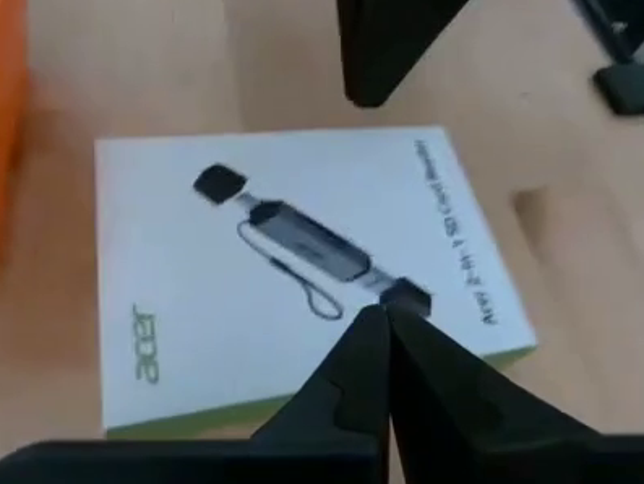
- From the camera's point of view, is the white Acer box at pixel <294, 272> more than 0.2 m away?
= No.
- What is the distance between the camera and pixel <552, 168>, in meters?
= 0.206
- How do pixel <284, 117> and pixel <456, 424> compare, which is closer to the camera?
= pixel <456, 424>
